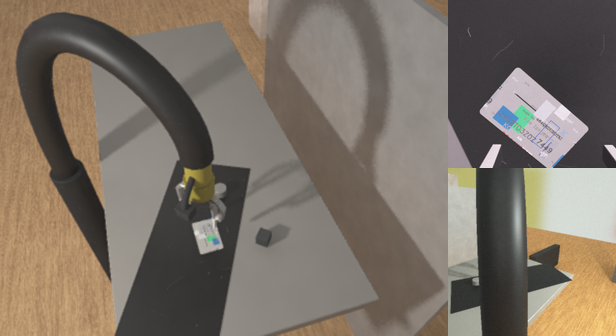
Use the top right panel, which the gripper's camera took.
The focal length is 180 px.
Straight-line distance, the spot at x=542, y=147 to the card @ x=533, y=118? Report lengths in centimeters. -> It comes to 2.9 cm.
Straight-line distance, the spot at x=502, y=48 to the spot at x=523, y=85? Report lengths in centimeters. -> It comes to 3.7 cm.
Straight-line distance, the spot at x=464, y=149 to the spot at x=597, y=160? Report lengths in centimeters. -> It comes to 12.4 cm.
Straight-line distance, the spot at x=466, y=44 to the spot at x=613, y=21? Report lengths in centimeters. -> It comes to 12.6 cm.
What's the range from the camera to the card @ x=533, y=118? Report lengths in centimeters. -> About 15.9 cm from the camera.
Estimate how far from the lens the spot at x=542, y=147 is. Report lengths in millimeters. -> It's roughly 163 mm from the lens.
